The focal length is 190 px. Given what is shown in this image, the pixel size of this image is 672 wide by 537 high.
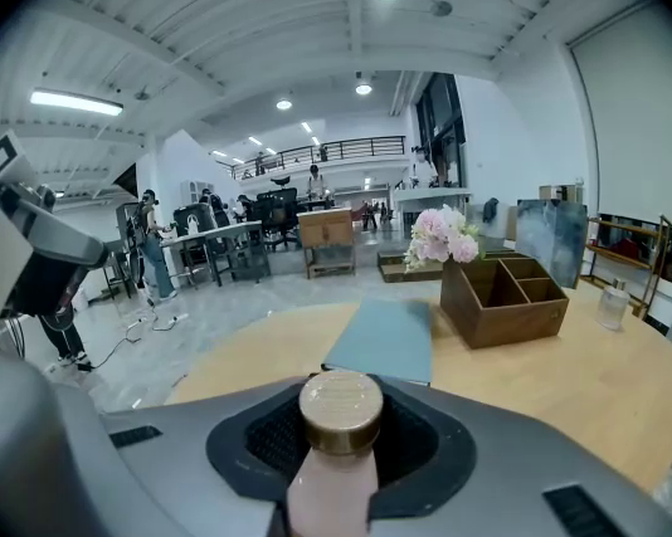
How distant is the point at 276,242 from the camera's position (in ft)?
9.822

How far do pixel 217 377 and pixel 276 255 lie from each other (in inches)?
101.87

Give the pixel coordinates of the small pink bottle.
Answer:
(332, 494)

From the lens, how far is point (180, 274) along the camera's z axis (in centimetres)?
265.2

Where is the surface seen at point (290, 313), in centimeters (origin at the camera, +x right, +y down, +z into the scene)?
(-11.0, 10.7, 43.7)

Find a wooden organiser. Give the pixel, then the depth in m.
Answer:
(502,296), 0.272 m

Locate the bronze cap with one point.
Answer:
(341,411)

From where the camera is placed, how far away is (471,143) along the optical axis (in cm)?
269.9

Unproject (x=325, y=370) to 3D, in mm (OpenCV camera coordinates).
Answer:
(-16, 145, 248)

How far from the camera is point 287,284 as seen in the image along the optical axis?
220.2 cm

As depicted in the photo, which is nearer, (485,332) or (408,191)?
(485,332)

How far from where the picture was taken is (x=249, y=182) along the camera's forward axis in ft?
17.658

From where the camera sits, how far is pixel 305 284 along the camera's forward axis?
212.1 centimetres

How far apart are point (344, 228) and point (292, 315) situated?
5.729 ft

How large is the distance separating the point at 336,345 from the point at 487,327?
0.230 metres

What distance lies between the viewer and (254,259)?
102.47 inches

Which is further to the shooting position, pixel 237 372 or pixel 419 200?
pixel 419 200

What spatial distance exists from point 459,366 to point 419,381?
72 millimetres

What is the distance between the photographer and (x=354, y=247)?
7.176ft

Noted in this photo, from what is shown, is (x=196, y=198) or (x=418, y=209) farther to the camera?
(x=196, y=198)
